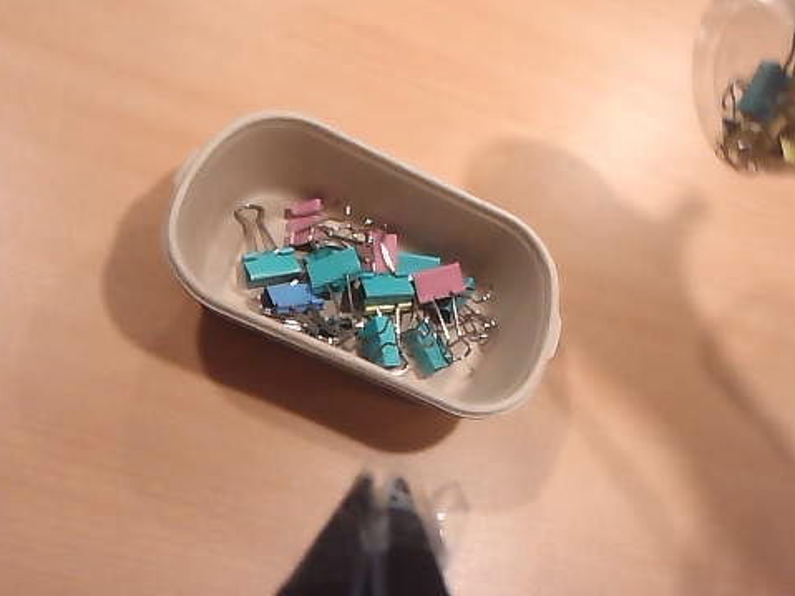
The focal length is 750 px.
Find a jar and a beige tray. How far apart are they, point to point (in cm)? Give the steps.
Jar: at (794, 93), depth ≈ 33.6 cm
Beige tray: at (271, 160), depth ≈ 38.9 cm
Difference across the image ≈ 24.6 cm
Depth difference = 38.9 − 33.6 = 5.3 cm
Distance = √(difference across the image² + depth difference²) = √(24.6² + 5.3²) = 25.2 cm
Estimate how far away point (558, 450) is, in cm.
39.2
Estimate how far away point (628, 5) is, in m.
0.619
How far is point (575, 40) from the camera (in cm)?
57.3
